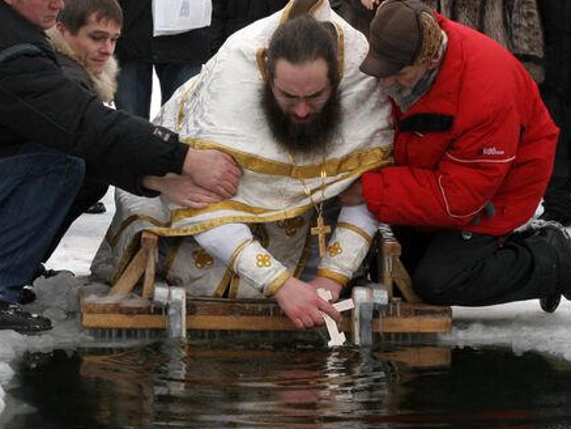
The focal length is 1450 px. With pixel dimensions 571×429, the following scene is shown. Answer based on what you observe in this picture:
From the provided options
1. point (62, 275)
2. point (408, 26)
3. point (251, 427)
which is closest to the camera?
point (251, 427)

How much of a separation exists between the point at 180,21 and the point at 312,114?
3.08 m

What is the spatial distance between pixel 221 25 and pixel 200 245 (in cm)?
348

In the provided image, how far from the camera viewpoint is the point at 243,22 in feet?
28.5

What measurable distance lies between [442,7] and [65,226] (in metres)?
3.29

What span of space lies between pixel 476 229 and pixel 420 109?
0.56 m

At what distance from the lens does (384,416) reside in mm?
4394

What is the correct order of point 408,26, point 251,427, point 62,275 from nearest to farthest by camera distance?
point 251,427 < point 408,26 < point 62,275

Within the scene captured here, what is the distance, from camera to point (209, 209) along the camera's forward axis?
538 cm

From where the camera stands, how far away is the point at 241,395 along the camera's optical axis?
182 inches

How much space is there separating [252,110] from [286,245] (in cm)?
58

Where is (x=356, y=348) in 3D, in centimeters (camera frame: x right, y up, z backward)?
(26, -50, -539)

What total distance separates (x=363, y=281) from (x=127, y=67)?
3.31 metres

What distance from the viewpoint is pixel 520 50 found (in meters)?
8.51

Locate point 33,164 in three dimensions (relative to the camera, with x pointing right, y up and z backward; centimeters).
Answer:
(-95, 19, -546)

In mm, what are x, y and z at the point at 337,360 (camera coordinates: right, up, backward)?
(187, -522, -5193)

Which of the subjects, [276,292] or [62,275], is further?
[62,275]

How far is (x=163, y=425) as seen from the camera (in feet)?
13.9

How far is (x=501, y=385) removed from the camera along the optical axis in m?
4.87

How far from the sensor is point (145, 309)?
5.41 m

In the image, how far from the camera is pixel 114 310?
17.7 feet

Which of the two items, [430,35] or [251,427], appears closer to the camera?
[251,427]

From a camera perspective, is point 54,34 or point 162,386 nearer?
point 162,386
